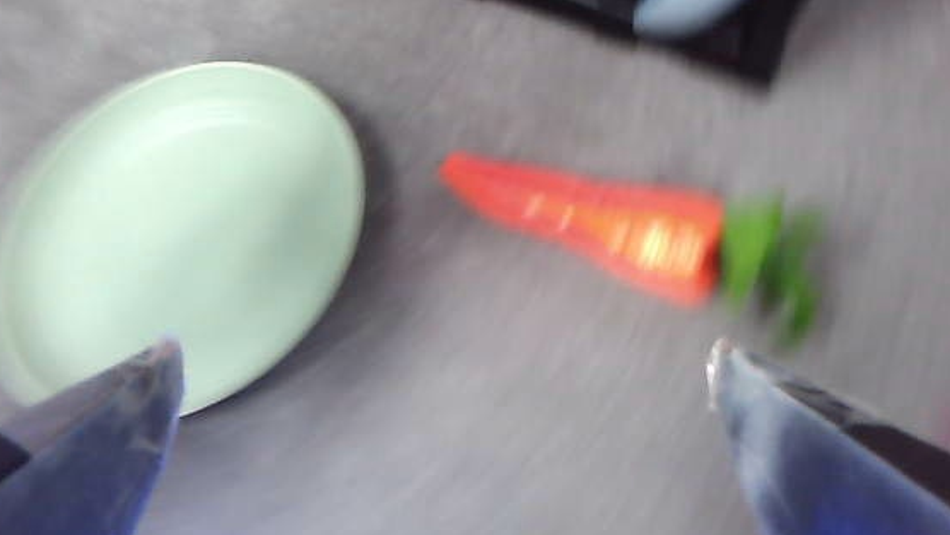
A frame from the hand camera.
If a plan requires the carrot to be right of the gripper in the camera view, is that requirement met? Yes
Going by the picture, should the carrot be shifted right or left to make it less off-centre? Left
